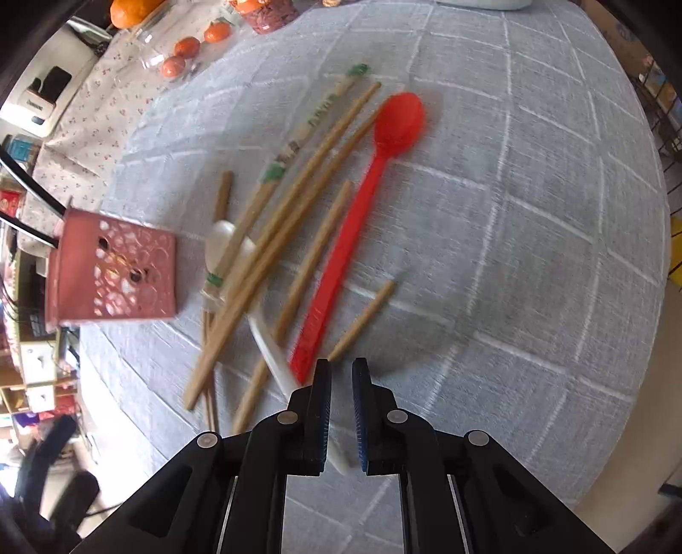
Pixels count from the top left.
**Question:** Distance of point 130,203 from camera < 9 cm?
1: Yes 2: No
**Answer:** 2

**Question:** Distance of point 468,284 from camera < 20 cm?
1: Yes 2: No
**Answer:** 1

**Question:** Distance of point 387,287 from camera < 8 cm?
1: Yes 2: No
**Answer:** 2

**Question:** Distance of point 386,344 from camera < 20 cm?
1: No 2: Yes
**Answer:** 2

